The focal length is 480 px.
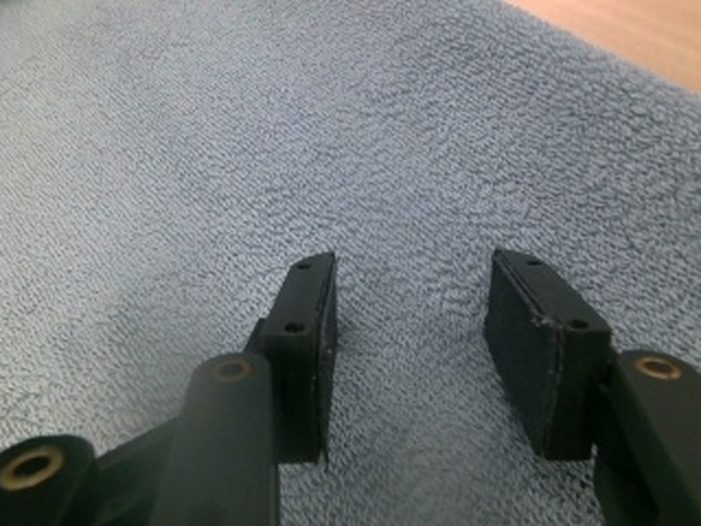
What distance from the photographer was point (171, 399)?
0.367ft

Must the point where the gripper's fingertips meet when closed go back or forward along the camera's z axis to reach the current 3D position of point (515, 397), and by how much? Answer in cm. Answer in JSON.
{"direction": "back", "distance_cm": 2.8}

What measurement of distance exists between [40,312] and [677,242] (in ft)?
0.550

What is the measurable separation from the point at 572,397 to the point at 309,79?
0.445 feet

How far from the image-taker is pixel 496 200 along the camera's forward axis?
11.9 centimetres

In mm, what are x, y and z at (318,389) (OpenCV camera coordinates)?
(-5, 19, 73)

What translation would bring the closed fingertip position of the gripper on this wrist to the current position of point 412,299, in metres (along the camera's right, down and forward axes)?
(0.001, 0.002, -0.002)

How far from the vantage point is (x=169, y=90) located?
179 mm

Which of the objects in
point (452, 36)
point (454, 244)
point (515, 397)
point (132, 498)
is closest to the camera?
point (132, 498)

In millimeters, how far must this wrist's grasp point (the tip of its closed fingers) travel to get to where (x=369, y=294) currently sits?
10

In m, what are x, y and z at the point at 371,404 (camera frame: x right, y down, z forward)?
(0.004, 0.029, 0.098)

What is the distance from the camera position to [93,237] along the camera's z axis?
6.08 inches

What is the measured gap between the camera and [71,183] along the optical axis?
0.171 metres

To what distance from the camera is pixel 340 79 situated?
0.163 m

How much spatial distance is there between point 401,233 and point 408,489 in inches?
2.35

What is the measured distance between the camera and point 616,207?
107 millimetres

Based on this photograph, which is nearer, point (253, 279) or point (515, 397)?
point (515, 397)

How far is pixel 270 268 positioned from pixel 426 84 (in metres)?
0.078

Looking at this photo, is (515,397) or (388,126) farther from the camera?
(388,126)

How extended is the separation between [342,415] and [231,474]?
50 millimetres

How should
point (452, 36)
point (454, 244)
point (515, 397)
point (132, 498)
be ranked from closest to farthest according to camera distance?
point (132, 498), point (515, 397), point (454, 244), point (452, 36)

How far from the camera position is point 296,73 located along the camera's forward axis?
0.168 m

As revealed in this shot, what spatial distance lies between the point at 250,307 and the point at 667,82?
0.125 m

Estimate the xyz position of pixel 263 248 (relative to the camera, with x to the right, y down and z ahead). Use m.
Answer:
(-0.023, -0.004, 0.130)

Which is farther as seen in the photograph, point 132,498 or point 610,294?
point 610,294

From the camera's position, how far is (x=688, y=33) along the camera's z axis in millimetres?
140

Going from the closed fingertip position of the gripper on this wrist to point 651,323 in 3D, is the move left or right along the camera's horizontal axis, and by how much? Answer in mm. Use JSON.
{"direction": "right", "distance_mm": 47}
